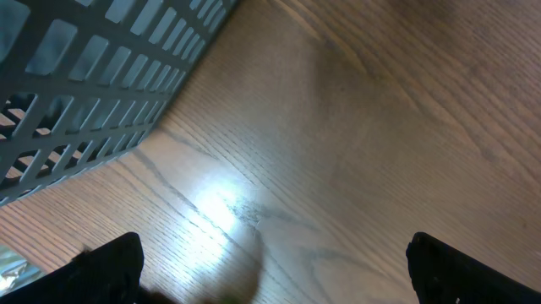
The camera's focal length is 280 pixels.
- the point at <388, 127> z-depth: 32 cm.
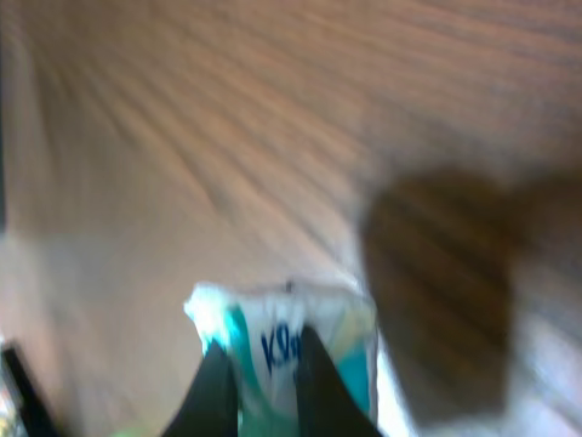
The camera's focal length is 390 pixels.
- the point at <74, 262> z-depth: 30 cm.
